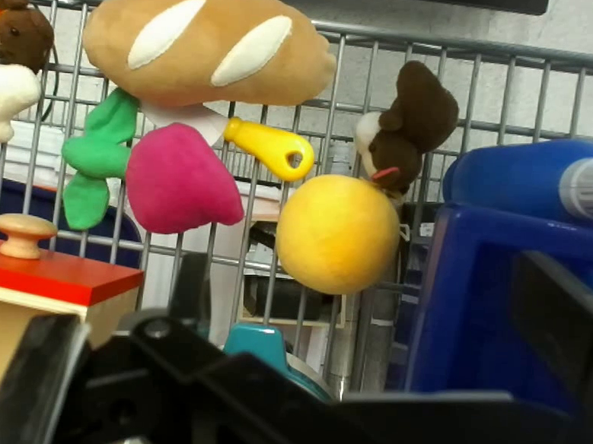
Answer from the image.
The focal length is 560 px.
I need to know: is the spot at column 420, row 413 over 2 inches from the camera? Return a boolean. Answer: true
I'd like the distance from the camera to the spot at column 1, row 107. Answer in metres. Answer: 0.319
